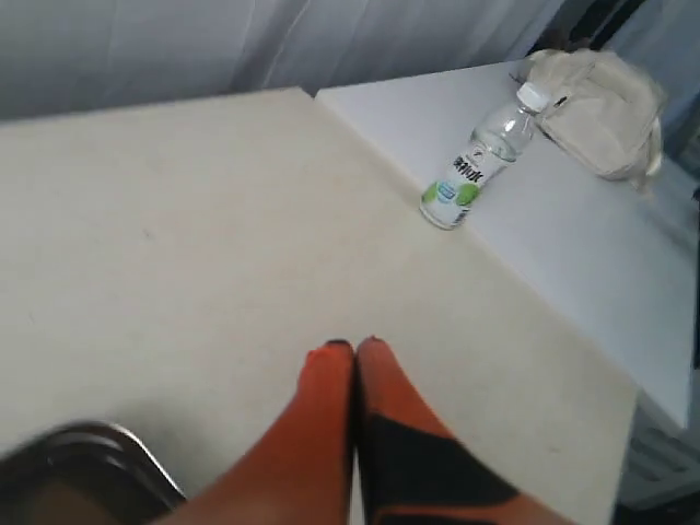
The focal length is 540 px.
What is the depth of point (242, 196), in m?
0.612
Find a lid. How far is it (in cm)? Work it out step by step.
Pixel: (536, 97)
Edges: (521, 88), (546, 105)
Apparent size = √((546 − 521)² + (105 − 88)²) = 30 px
Real size ≈ 3.9 cm
Distance from the camera = focal length × real size ÷ apparent size = 540 × 3.9 ÷ 30 = 70.2 cm
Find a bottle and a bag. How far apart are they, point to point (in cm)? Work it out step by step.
Bottle: pixel (499, 139), depth ≈ 69.2 cm
Bag: pixel (602, 114), depth ≈ 133.4 cm
Offset in the image plane ≈ 46.4 cm
Depth offset = 133.4 − 69.2 = 64.2 cm
Total distance = √(offset in the image plane² + depth offset²) = √(46.4² + 64.2²) = 79.2 cm
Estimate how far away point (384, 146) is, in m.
0.858
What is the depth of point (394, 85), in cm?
107.8
